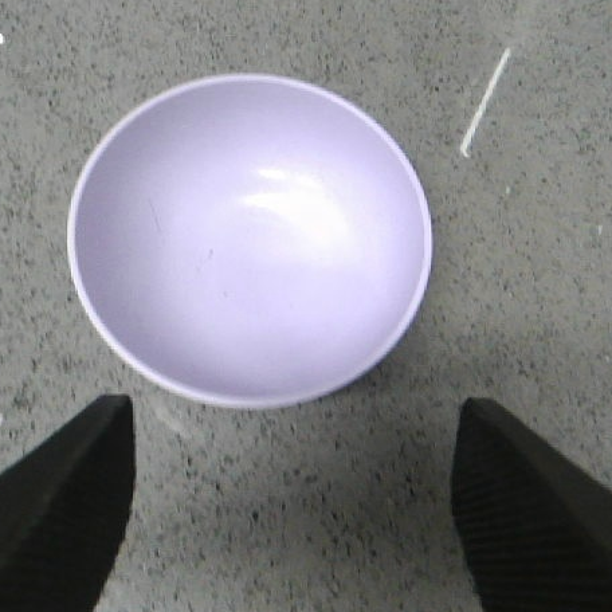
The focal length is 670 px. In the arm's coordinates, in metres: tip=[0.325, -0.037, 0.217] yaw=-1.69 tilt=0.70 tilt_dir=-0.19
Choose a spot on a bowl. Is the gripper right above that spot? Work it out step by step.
Bowl: at (250, 232)
Going straight down, the gripper lands at: (265, 479)
Error right in the picture ≈ -0.010 m
Error up in the picture ≈ 0.103 m
Picture right, in the arm's axes = (cos(yaw), sin(yaw)) = (cos(-1.69), sin(-1.69)) = (-0.119, -0.993)
Picture up, in the arm's axes = (-sin(yaw), cos(yaw)) = (0.993, -0.119)
Move = error right × picture right + error up × picture up = -0.010 × (-0.119, -0.993) + 0.103 × (0.993, -0.119) = (0.103, -0.002) m
New position = tip + move = (0.325, -0.037) + (0.103, -0.002) = (0.428, -0.039) m
Length of the move = √(0.103² + (-0.002)²) = 0.103 m
Lined up (within 0.02 m)? 0.103 ≥ 0.02, so no
